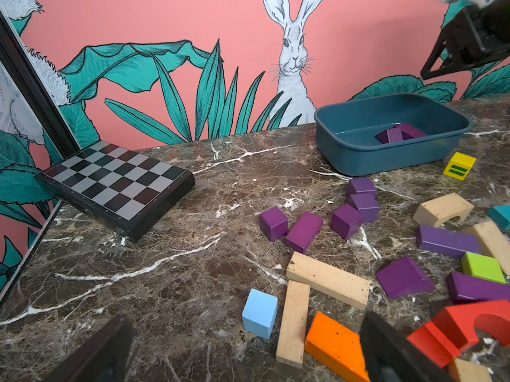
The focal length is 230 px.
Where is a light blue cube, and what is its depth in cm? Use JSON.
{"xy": [261, 308], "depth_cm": 23.4}
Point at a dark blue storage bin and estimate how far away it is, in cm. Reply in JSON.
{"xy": [351, 121], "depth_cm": 50.6}
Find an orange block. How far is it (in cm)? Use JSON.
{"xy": [332, 344], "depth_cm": 20.7}
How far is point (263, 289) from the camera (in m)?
0.280
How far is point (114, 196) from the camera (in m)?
0.382
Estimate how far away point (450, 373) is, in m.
0.206
